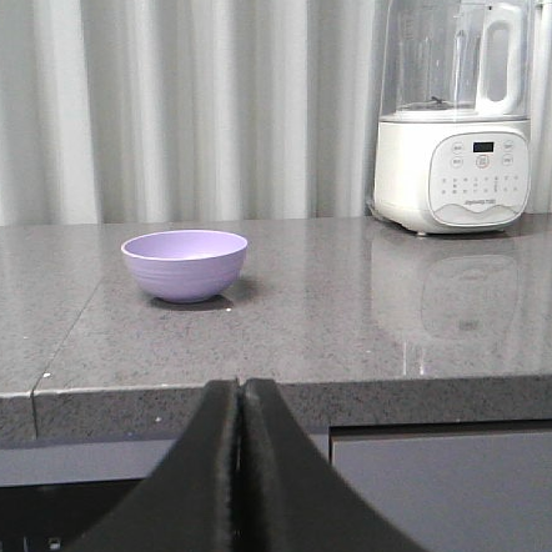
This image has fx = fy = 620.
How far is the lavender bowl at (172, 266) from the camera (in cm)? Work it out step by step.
Physical size ≈ 11.5 cm
Edge pixels: (128, 266), (241, 266)
Size in the image = 241 - 128 = 113 px
Depth = focal length * physical size / size in the image = 620 * 11.5 / 113 = 63.1 cm
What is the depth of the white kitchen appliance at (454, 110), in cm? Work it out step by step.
Physical size ≈ 21.1 cm
Edge pixels: (382, 109), (528, 113)
Size in the image = sqrt((528 - 382)^2 + (113 - 109)^2) = 146 px
Depth = focal length * physical size / size in the image = 620 * 21.1 / 146 = 89.6 cm
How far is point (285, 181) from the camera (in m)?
1.085
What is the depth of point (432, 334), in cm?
55.9
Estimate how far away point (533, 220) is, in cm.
103.0
